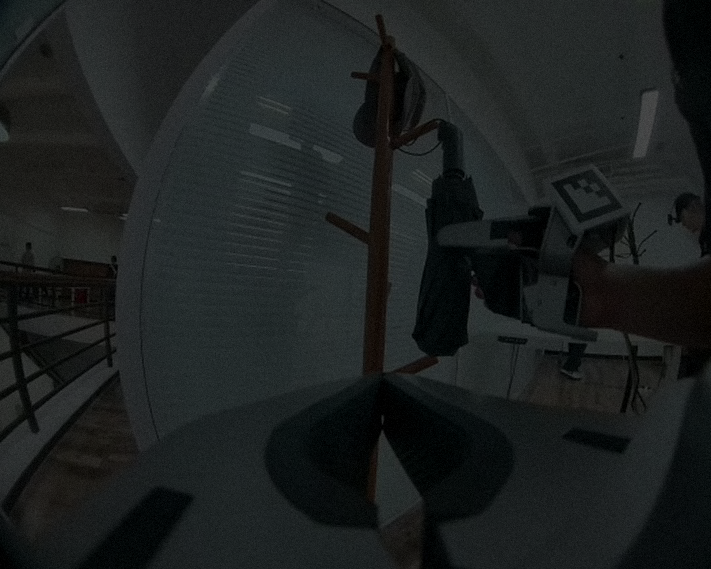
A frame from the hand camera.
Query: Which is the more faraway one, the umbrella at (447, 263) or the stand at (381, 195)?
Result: the stand
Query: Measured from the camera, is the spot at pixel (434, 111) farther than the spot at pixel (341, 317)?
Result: yes
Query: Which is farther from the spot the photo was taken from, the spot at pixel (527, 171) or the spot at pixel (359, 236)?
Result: the spot at pixel (527, 171)
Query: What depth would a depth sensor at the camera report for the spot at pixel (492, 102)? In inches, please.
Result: 61.4 in
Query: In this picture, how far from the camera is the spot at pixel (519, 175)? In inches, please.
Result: 72.4 in
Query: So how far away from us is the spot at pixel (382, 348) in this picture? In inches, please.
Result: 11.3 in
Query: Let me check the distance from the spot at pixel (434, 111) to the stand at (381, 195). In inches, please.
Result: 41.6 in
